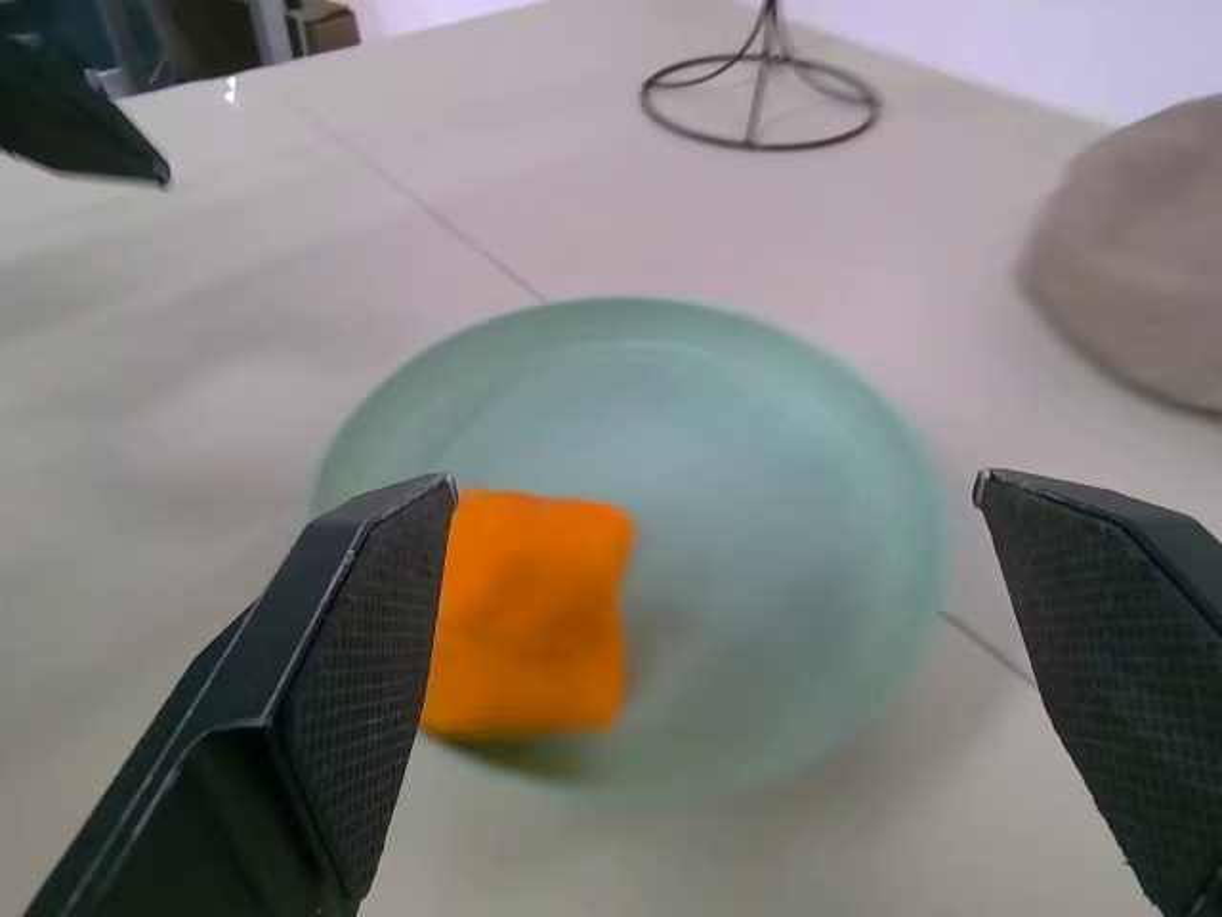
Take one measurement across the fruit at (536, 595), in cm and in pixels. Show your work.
Physical span ~ 6.8 cm
Edges: (519, 738), (549, 499)
Apparent span = sqrt((549 - 519)**2 + (738 - 499)**2) = 241 px
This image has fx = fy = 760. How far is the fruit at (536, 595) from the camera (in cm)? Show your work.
Distance = focal length * physical span / apparent span = 760 * 6.8 / 241 = 21.4 cm
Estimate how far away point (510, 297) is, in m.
0.372
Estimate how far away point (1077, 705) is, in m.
0.081
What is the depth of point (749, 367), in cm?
30.7
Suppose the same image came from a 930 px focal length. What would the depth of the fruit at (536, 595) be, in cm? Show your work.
Distance = focal length * physical span / apparent span = 930 * 6.8 / 241 = 26.2 cm
